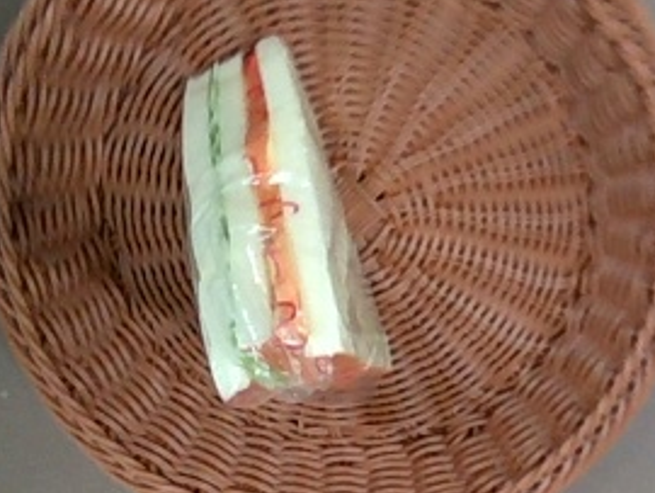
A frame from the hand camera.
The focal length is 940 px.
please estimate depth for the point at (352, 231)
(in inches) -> 16.6 inches.
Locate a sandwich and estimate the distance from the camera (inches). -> (275, 231), 13.4 inches
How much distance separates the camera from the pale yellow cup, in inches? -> There isn't a pale yellow cup in this view.
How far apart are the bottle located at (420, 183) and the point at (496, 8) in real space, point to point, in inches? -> I can't find the bottle in this picture.
